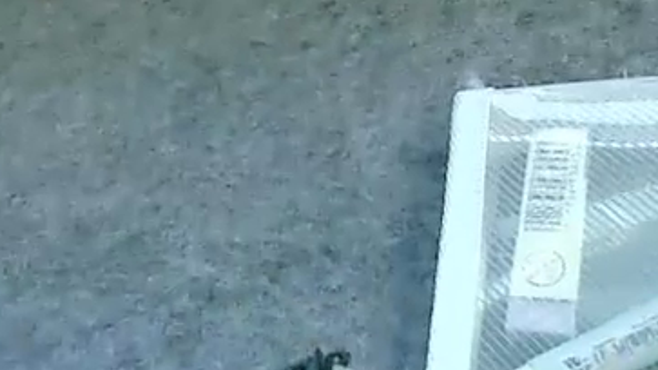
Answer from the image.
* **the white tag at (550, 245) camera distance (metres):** 0.206
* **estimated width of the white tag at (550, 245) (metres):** 0.018
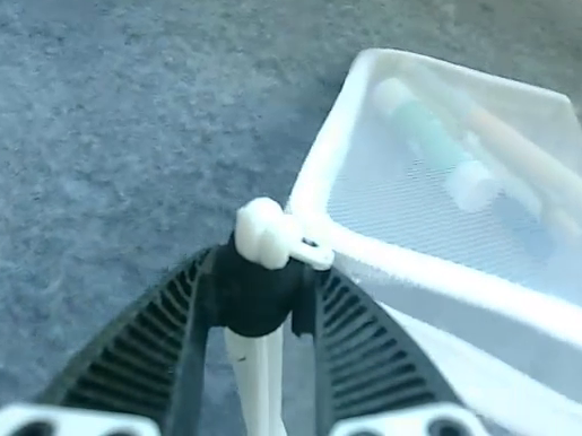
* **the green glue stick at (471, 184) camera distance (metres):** 0.256
